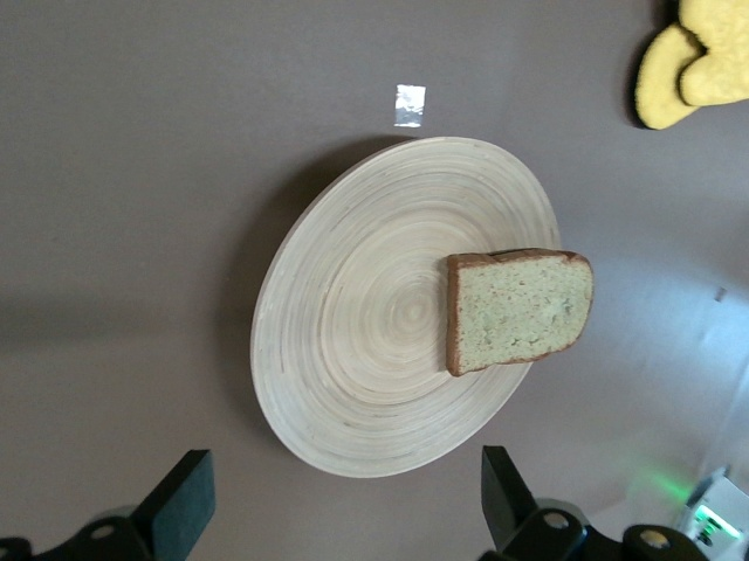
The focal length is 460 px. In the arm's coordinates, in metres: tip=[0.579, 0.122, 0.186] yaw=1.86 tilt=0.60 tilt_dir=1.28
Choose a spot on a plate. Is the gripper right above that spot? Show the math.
Plate: at (359, 396)
Spot straight below the gripper: (225, 282)
Offset right in the picture ≈ 0.095 m
Offset up in the picture ≈ -0.124 m
Picture right, in the arm's axes = (cos(yaw), sin(yaw)) = (cos(1.86), sin(1.86)) = (-0.285, 0.958)
Picture up, in the arm's axes = (-sin(yaw), cos(yaw)) = (-0.958, -0.285)
Move = offset right · picture right + offset up · picture up = 0.095 · (-0.285, 0.958) + (-0.124) · (-0.958, -0.285) = (0.092, 0.126) m
Target = tip + move = (0.579, 0.122) + (0.092, 0.126) = (0.671, 0.248) m
Length of the move = √(0.092² + 0.126²) = 0.156 m
Lined up (within 0.02 m)? 0.156 ≥ 0.02, so no
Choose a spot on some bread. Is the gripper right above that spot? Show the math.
Bread: at (519, 304)
Spot straight below the gripper: (225, 282)
Offset right in the picture ≈ 0.245 m
Offset up in the picture ≈ -0.060 m
Picture right, in the arm's axes = (cos(yaw), sin(yaw)) = (cos(1.86), sin(1.86)) = (-0.285, 0.958)
Picture up, in the arm's axes = (-sin(yaw), cos(yaw)) = (-0.958, -0.285)
Move = offset right · picture right + offset up · picture up = 0.245 · (-0.285, 0.958) + (-0.060) · (-0.958, -0.285) = (-0.012, 0.252) m
Target = tip + move = (0.579, 0.122) + (-0.012, 0.252) = (0.567, 0.374) m
Length of the move = √((-0.012)² + 0.252²) = 0.252 m
Lined up (within 0.02 m)? 0.252 ≥ 0.02, so no
